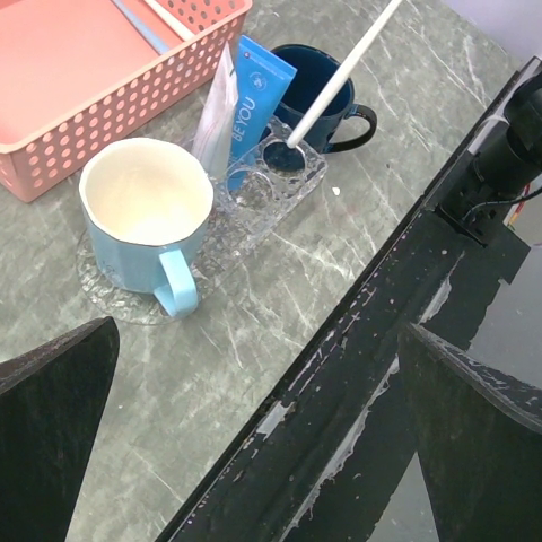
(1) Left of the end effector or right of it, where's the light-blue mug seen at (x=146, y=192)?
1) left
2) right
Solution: 1
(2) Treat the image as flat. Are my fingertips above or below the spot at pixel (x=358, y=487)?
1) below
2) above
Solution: 2
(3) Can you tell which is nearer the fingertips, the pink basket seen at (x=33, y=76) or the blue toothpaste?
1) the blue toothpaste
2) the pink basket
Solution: 1
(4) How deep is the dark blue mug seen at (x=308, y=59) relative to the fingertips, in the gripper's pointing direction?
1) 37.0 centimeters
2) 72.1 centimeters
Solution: 1
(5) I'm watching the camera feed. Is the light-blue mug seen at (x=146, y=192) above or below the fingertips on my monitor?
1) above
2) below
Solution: 1
